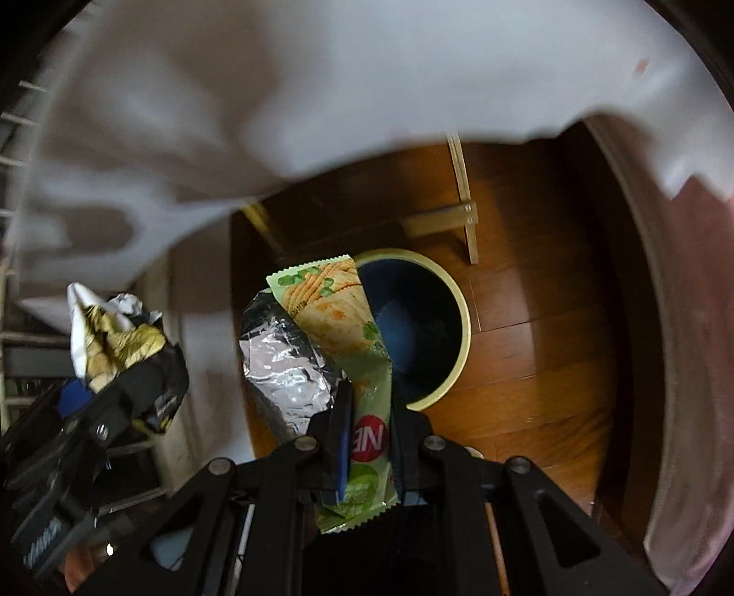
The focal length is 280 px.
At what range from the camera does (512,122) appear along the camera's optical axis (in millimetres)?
99

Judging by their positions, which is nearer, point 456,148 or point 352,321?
point 352,321

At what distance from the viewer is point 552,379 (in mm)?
515

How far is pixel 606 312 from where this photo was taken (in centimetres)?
47.9

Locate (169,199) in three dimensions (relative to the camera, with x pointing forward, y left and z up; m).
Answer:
(0.121, 0.113, 0.066)

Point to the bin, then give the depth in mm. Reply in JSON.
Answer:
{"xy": [461, 321], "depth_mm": 359}

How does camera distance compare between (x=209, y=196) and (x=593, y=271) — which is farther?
(x=593, y=271)

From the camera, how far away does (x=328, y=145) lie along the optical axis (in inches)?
4.54

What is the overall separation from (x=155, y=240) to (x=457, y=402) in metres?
0.606

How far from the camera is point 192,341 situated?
1.800 ft

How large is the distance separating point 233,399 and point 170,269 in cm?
36.4

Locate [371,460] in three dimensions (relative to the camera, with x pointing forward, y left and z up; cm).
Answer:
(9.0, -0.1, -5.2)

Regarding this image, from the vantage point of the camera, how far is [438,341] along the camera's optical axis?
581 mm

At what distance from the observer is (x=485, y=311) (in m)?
0.578

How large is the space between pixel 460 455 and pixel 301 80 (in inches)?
5.36

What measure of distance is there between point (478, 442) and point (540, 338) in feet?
0.892

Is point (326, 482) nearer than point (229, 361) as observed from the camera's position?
Yes

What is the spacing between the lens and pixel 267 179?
0.134 m

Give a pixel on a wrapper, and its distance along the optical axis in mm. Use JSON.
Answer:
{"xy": [362, 380], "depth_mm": 108}
